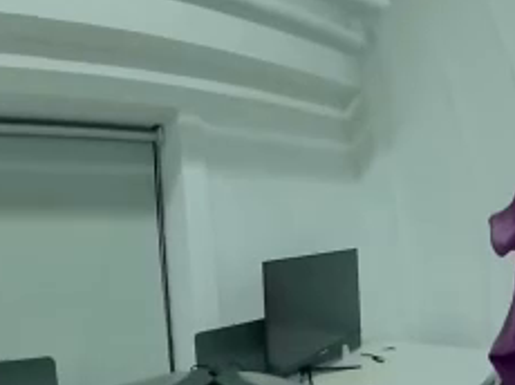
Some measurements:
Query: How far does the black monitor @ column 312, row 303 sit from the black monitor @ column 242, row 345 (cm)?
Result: 27.4 cm
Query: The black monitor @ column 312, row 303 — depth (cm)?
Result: 109.2 cm
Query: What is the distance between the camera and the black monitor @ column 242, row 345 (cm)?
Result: 108.2 cm
